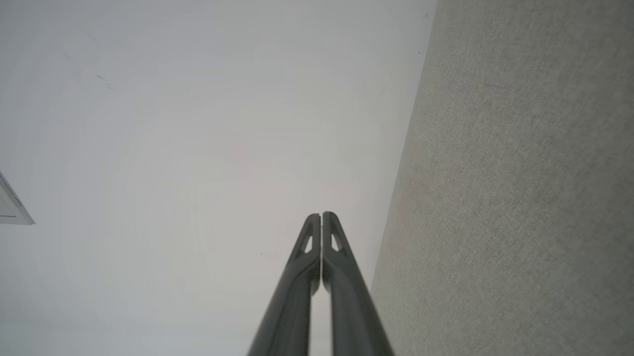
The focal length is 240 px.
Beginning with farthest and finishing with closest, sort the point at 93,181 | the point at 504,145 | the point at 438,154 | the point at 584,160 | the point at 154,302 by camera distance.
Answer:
the point at 154,302 > the point at 93,181 > the point at 438,154 > the point at 504,145 > the point at 584,160

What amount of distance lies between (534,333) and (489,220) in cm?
7.8

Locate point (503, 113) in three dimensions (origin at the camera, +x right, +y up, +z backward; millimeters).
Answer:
(140, 48, -179)

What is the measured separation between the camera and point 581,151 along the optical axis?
126 millimetres

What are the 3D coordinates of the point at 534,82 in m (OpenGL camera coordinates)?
(0.143, 0.062, -0.154)

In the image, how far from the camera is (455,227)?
234mm

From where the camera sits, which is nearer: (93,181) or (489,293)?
(489,293)

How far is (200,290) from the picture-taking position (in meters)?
0.822

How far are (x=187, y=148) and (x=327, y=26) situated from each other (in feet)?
1.368

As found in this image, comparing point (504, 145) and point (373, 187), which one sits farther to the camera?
point (373, 187)

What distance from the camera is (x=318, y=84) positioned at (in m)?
0.536

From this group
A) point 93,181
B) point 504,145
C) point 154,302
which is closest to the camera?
point 504,145

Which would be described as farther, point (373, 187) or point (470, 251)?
point (373, 187)

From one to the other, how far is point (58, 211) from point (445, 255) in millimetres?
956

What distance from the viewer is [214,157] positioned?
60.6 cm

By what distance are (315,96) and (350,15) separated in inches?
6.67

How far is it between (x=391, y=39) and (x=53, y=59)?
2.337 feet

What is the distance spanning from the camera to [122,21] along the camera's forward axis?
46.7 cm

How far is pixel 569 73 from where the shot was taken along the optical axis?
0.430 ft

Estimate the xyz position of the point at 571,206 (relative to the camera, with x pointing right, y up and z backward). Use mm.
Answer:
(143, -16, -131)

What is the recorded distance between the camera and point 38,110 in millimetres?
542

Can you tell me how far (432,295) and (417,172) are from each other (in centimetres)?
15.0

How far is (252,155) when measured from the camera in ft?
2.000
